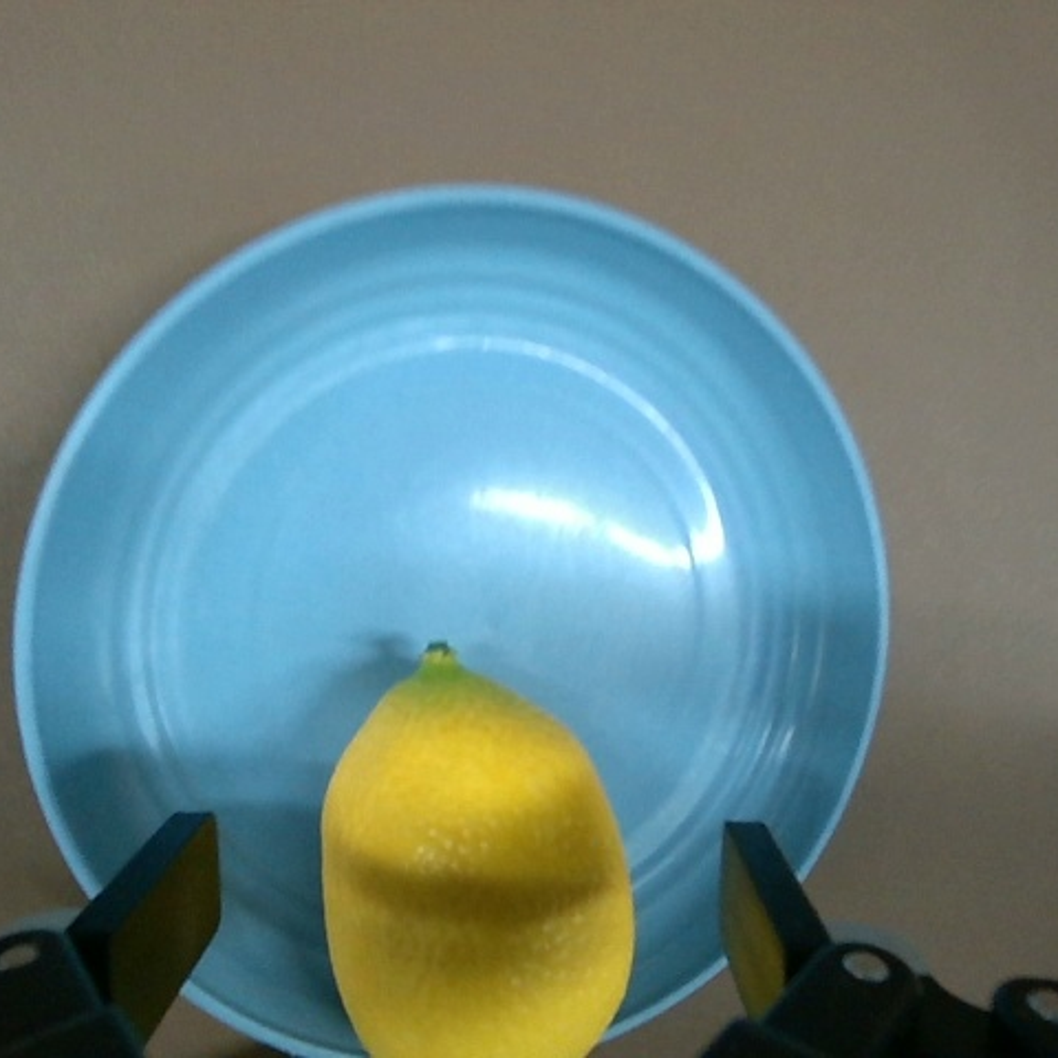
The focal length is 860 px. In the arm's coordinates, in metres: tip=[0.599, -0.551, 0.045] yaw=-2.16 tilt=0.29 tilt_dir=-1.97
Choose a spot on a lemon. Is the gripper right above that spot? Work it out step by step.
Lemon: at (477, 880)
Going straight down, the gripper lands at: (471, 861)
Gap right in the image ~ -0.002 m
Gap up in the image ~ 0.001 m
Image right, in the arm's axes = (cos(yaw), sin(yaw)) = (cos(-2.16), sin(-2.16)) = (-0.556, -0.831)
Image up, in the arm's axes = (-sin(yaw), cos(yaw)) = (0.831, -0.556)
Move = gap right * image right + gap up * image up = -0.002 * (-0.556, -0.831) + 0.001 * (0.831, -0.556) = (0.002, 0.001) m
Target = tip + move = (0.599, -0.551) + (0.002, 0.001) = (0.601, -0.550) m
Distance to move = sqrt(0.002**2 + 0.001**2) = 0.002 m
Lined up (within 0.02 m)? 0.002 < 0.02, so yes
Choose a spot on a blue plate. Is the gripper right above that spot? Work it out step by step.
Blue plate: at (490, 419)
Going straight down, the gripper lands at: (471, 861)
Gap right in the image ~ 0.015 m
Gap up in the image ~ 0.088 m
Image right, in the arm's axes = (cos(yaw), sin(yaw)) = (cos(-2.16), sin(-2.16)) = (-0.556, -0.831)
Image up, in the arm's axes = (-sin(yaw), cos(yaw)) = (0.831, -0.556)
Move = gap right * image right + gap up * image up = 0.015 * (-0.556, -0.831) + 0.088 * (0.831, -0.556) = (0.065, -0.061) m
Target = tip + move = (0.599, -0.551) + (0.065, -0.061) = (0.664, -0.612) m
Distance to move = sqrt(0.065**2 + (-0.061)**2) = 0.089 m
Lined up (within 0.02 m)? 0.089 >= 0.02, so no
